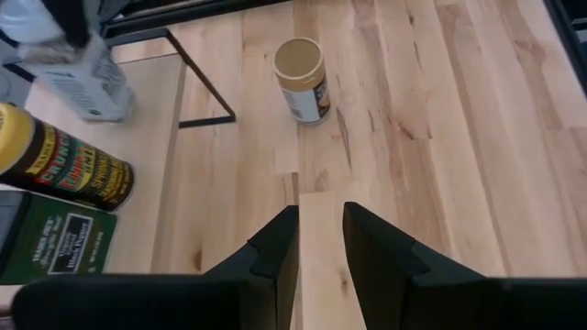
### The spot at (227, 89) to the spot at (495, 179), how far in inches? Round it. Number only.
16

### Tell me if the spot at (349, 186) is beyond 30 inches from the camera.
No

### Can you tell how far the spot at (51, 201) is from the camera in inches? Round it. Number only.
8

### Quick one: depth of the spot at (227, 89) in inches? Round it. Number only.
19

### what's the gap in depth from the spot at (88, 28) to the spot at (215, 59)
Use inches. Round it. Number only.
11

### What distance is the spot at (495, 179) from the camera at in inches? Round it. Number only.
14

